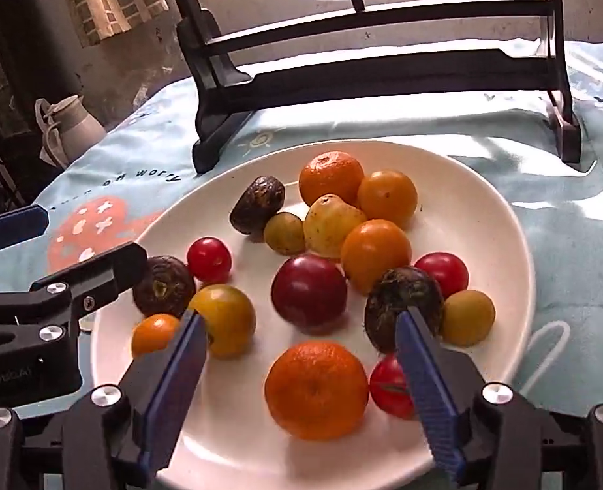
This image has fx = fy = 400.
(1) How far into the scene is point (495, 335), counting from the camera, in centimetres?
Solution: 16.7
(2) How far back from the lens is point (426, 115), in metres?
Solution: 0.346
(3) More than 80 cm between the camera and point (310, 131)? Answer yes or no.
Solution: no
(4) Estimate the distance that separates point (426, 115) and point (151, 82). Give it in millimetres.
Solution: 923
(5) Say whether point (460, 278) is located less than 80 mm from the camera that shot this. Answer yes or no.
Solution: no
